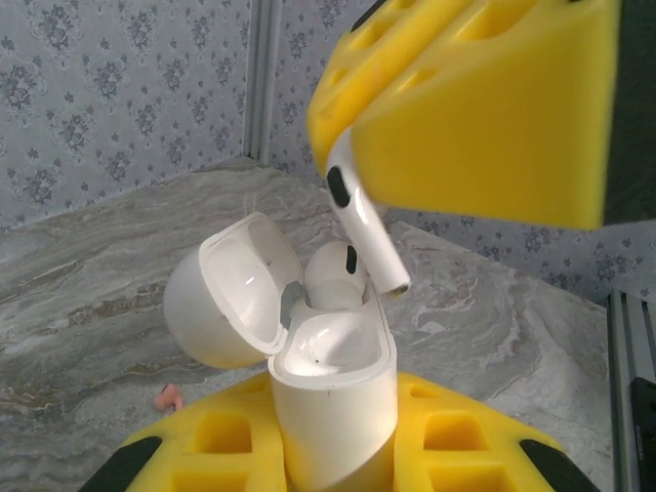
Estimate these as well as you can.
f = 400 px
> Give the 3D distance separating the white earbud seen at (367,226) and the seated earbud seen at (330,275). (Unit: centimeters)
2.4 cm
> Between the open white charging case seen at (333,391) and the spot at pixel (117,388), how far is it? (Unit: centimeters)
36.1 cm
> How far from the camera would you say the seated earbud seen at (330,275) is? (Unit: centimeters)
9.0 cm
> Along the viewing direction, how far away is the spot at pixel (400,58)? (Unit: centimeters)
8.1 cm
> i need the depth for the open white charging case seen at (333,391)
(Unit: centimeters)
5.8 cm
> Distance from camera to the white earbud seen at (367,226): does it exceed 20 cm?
Nope
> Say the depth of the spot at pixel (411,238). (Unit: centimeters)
66.6 cm
